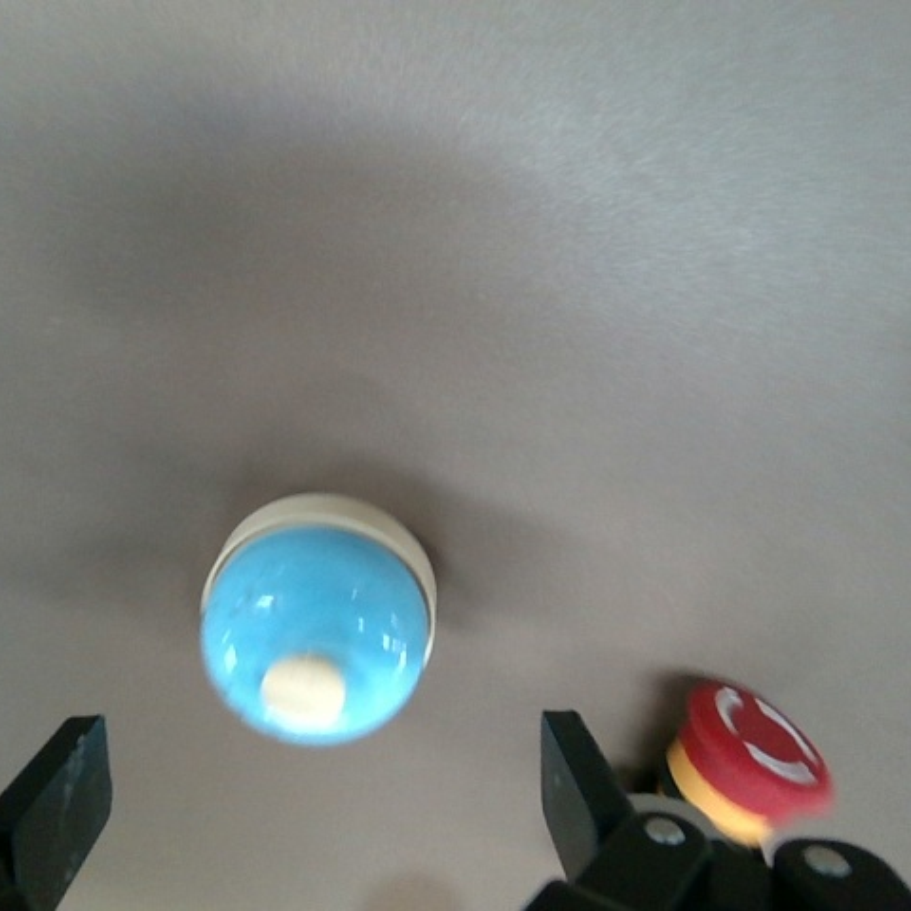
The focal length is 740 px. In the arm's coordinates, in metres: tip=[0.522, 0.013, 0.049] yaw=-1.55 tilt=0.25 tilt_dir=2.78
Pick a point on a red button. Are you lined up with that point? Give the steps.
Red button: at (748, 756)
Spot straight below the gripper: (329, 704)
Offset right in the picture ~ 0.104 m
Offset up in the picture ~ -0.021 m
Picture right, in the arm's axes = (cos(yaw), sin(yaw)) = (cos(-1.55), sin(-1.55)) = (0.021, -1.000)
Picture up, in the arm's axes = (-sin(yaw), cos(yaw)) = (1.000, 0.021)
Move = offset right * picture right + offset up * picture up = 0.104 * (0.021, -1.000) + (-0.021) * (1.000, 0.021) = (-0.019, -0.104) m
New position = tip + move = (0.522, 0.013) + (-0.019, -0.104) = (0.503, -0.091) m
Distance to move = sqrt((-0.019)**2 + (-0.104)**2) = 0.106 m
Lined up (within 0.02 m)? 0.106 >= 0.02, so no
